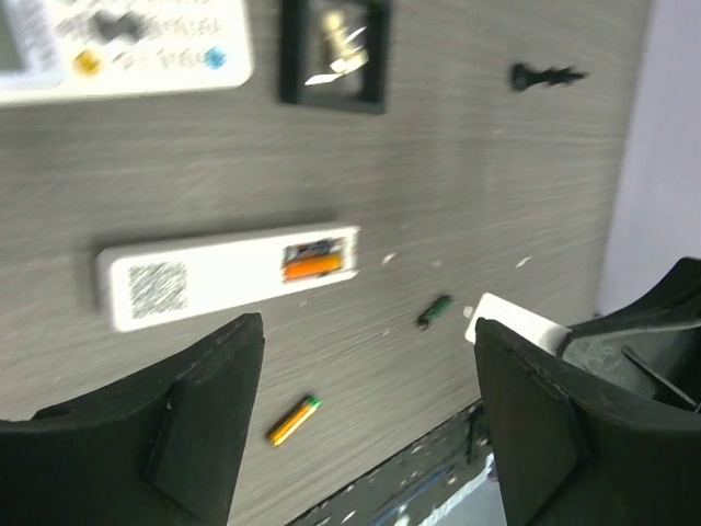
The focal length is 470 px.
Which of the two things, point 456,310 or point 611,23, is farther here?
point 611,23

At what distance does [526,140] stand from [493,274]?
0.461 feet

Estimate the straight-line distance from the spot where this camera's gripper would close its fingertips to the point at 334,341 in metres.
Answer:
0.201

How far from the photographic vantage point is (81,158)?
210mm

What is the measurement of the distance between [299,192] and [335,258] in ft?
0.153

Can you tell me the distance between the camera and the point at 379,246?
35.6 centimetres

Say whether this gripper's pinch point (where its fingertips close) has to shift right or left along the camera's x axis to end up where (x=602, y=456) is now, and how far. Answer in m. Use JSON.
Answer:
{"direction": "right", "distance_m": 0.030}

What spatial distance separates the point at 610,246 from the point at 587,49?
338 mm

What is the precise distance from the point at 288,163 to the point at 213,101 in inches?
2.23

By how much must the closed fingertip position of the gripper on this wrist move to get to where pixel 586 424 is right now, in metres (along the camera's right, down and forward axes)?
(0.030, 0.005, -0.081)

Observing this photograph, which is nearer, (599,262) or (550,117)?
(550,117)

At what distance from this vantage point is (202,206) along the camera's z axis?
0.828ft

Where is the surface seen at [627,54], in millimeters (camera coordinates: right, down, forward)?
(367, -277, 604)

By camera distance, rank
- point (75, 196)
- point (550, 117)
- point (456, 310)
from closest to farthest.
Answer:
1. point (75, 196)
2. point (456, 310)
3. point (550, 117)

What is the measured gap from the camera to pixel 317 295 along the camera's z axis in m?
0.323

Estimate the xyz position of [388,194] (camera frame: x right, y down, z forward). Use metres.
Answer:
(0.028, -0.051, 0.349)

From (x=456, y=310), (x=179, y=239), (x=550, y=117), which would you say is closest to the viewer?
(x=179, y=239)

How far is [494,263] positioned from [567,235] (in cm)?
18.6

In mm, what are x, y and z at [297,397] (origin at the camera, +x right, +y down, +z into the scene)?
(-37, 94, 333)

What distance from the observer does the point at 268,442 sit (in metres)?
0.323

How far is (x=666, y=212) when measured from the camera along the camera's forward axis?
67.5 centimetres

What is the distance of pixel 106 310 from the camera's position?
230 millimetres

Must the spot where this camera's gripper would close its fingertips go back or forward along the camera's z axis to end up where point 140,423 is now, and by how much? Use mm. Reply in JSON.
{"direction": "back", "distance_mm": 76}

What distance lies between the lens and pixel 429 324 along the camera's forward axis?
41.9 centimetres

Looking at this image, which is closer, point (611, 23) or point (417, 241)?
point (417, 241)

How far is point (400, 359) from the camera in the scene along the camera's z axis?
0.407 meters

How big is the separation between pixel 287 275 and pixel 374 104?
11.7 cm
